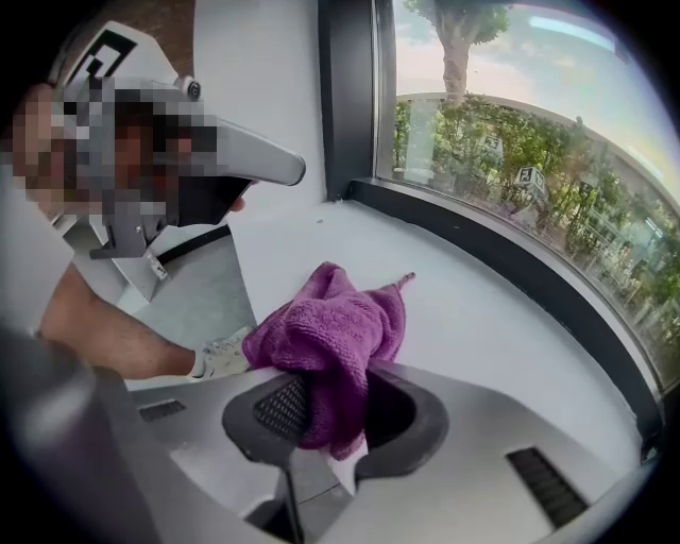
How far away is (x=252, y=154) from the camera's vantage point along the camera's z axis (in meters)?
0.072

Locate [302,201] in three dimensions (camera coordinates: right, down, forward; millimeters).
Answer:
(-92, -187, 374)

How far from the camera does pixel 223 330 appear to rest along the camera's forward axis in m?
0.566

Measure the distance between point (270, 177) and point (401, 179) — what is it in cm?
37.7

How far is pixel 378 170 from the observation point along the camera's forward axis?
386 millimetres

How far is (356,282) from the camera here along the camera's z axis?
0.187m

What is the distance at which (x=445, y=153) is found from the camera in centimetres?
24.1

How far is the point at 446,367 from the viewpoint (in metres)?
0.112

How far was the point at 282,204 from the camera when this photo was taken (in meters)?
0.348

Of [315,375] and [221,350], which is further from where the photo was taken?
[221,350]

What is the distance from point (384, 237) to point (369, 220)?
0.069m

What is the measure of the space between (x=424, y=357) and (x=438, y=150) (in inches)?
14.85

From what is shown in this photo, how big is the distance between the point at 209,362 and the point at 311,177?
66.6 centimetres

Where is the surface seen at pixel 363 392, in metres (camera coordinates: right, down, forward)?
(0.013, 0.060, 0.072)

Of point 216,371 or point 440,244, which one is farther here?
point 216,371

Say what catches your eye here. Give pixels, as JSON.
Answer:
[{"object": "crumpled purple cloth", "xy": [332, 330]}]

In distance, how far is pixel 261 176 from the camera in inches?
3.33

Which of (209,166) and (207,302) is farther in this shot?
(207,302)
